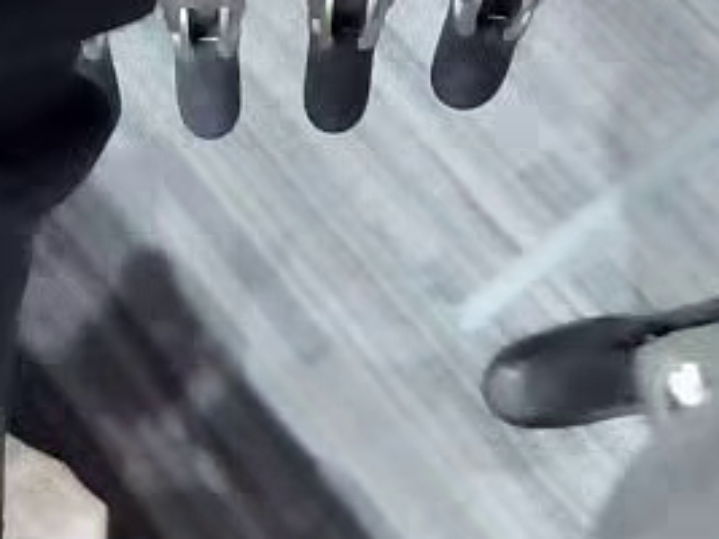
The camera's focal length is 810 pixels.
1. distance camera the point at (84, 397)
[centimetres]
65.3 cm.
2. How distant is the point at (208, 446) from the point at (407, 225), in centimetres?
23.1 cm.
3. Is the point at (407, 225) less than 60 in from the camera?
Yes.
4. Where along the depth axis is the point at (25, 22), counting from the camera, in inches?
2.1 in.
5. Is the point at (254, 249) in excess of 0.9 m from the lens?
No.
